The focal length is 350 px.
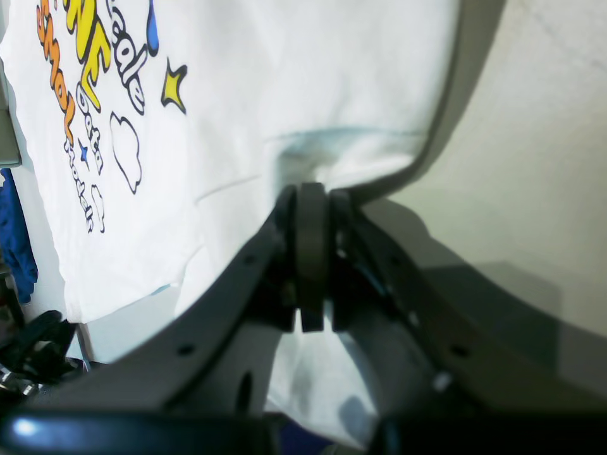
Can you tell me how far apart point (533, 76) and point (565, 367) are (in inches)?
3.05

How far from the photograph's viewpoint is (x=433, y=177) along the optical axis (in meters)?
0.102

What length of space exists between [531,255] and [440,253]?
26 mm

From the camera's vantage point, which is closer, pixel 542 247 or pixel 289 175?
pixel 542 247

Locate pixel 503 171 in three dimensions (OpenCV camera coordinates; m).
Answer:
(0.054, -0.015, 0.089)

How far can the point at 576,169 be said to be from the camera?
77mm

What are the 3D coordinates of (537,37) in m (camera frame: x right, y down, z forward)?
(0.057, -0.046, 0.078)

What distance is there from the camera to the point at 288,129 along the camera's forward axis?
0.392ft

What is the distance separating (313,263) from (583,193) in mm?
70

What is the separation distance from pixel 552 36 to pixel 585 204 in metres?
0.041

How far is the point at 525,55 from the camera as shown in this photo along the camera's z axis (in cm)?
8.0

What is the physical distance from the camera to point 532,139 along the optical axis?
0.083 meters

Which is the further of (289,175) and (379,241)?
(289,175)

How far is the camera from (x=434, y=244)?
4.20 inches

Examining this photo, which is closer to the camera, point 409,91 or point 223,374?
point 223,374

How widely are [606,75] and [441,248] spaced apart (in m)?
0.059

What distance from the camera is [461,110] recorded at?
94 millimetres

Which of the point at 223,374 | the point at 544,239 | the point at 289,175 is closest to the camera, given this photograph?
the point at 223,374

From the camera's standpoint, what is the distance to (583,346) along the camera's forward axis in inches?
3.24

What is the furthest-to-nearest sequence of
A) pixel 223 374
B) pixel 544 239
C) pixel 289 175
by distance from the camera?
pixel 289 175 → pixel 544 239 → pixel 223 374

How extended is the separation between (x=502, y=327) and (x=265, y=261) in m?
0.071

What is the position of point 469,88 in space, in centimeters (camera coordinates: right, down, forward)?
(4.6, -3.8, 9.1)

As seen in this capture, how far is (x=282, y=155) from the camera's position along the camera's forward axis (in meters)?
0.125
